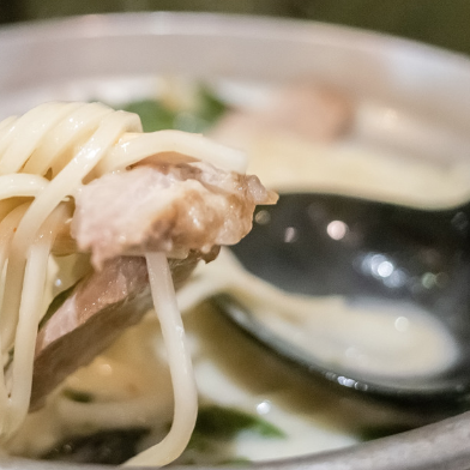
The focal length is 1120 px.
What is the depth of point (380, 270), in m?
0.320
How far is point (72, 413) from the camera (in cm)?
26.5
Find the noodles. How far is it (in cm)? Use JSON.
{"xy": [8, 278], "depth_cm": 24.1}
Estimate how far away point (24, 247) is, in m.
0.232
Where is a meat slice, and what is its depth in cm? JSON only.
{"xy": [166, 211], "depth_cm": 21.0}
